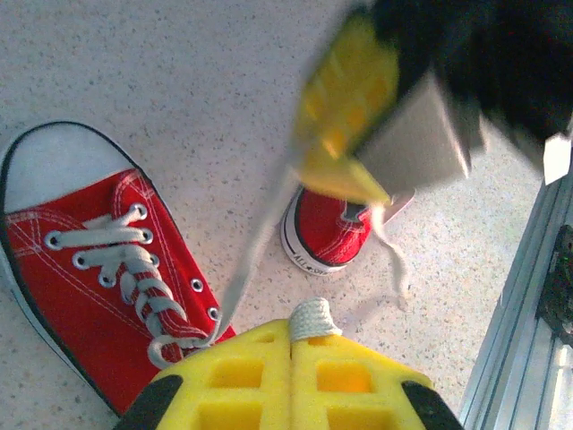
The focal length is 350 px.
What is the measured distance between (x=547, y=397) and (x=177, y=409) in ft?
1.47

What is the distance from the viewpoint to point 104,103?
261 millimetres

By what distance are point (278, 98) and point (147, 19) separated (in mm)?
138

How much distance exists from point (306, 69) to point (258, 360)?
37.6cm

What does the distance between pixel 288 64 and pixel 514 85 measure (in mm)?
306

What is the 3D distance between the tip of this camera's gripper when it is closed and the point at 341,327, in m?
0.20

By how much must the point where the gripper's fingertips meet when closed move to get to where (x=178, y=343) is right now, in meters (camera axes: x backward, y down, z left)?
(-0.066, 0.025, 0.051)

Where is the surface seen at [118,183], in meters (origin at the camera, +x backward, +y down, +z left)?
(-0.198, -0.018, 0.096)

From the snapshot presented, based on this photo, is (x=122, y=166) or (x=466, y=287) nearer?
(x=122, y=166)

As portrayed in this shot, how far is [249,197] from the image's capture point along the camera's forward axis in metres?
0.29

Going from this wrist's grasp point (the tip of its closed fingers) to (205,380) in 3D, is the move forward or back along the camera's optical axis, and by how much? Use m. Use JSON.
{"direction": "back", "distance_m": 0.029}

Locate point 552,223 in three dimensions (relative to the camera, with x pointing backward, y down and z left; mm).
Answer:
(-523, 14, -404)

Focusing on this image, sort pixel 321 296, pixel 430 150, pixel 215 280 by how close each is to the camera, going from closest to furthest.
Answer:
pixel 430 150 < pixel 215 280 < pixel 321 296

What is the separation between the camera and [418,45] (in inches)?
4.14

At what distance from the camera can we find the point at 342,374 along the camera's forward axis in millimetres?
72

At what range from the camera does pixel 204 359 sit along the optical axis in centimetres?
7.0

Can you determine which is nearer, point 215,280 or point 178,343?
point 178,343

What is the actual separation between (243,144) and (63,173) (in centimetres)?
15.1

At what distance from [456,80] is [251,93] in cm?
25.3

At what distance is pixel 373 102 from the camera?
0.383ft

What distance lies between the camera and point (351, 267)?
30.8 centimetres

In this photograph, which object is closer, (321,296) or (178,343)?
(178,343)

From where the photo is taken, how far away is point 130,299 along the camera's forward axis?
178mm

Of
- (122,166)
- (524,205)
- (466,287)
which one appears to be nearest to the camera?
(122,166)

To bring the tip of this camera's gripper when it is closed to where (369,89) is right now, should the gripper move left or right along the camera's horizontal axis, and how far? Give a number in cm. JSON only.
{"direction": "right", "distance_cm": 2.7}

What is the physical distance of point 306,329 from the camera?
81 millimetres

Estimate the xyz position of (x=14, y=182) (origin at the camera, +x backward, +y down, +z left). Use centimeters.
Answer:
(-17.7, -1.7, 14.0)
